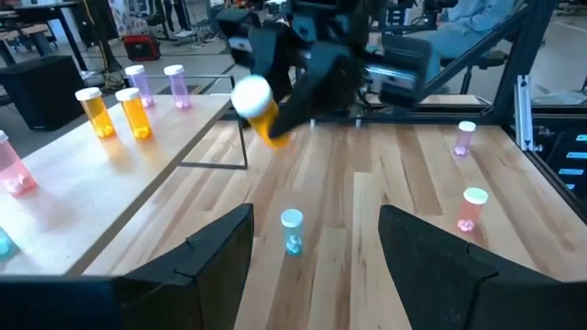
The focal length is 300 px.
If you flipped this picture across its horizontal axis, on which side of the white cap at <251, 108> would the pink bottle at <475, 195> be: right or left? right
With equal real widths, which would appear narrower in the image: the pink bottle at <475, 195> or the white cap at <251, 108>? the pink bottle
If the white cap at <251, 108> were packed so it is in the same image column as the pink bottle at <475, 195>, would that mean pushing it right? yes
